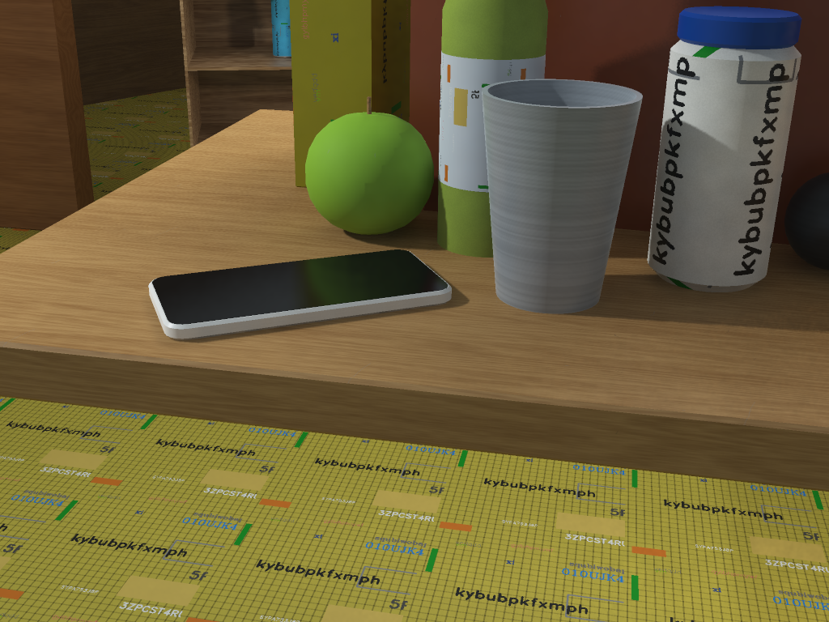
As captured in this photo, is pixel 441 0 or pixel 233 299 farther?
pixel 441 0

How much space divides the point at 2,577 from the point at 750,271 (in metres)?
1.169

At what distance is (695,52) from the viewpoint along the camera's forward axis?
500mm

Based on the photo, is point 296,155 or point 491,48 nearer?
point 491,48

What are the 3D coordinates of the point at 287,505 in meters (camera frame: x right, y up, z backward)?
(-0.194, -0.298, -1.518)

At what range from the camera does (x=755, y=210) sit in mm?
519

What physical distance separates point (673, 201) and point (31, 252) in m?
0.370

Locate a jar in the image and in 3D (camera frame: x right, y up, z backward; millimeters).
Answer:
[723, 146], at (157, 84, -504)

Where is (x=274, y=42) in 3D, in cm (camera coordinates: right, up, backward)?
(-30.1, 57.9, -213.6)

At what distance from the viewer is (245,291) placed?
1.671 feet

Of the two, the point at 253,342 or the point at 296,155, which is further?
the point at 296,155

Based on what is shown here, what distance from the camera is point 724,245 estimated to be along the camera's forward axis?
1.718 ft

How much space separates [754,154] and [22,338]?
1.226 feet

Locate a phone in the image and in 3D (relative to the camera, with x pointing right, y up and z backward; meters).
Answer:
[294, 293], at (-0.062, 0.009, -0.508)

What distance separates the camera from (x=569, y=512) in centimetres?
151.1

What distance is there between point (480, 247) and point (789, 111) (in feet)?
0.603

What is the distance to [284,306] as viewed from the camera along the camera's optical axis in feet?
1.614

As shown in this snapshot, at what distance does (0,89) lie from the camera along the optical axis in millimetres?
2599

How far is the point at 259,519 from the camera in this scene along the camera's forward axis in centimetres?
148.3
